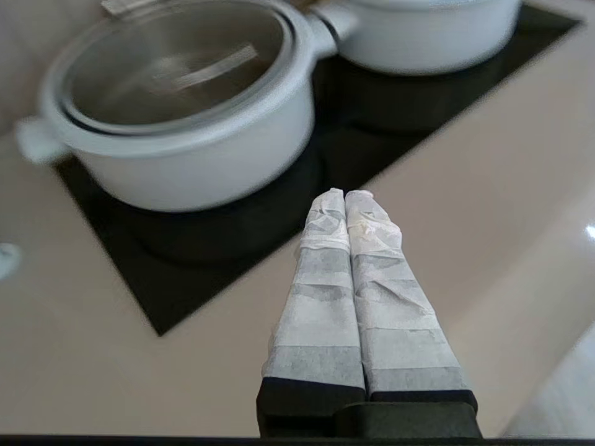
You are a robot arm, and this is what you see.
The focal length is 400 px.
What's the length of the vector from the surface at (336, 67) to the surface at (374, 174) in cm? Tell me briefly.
I'd say 25.3 cm.
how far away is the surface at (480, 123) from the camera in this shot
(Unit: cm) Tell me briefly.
About 54.5 cm from the camera.
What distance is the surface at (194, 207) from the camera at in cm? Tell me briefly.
49.1 cm from the camera.
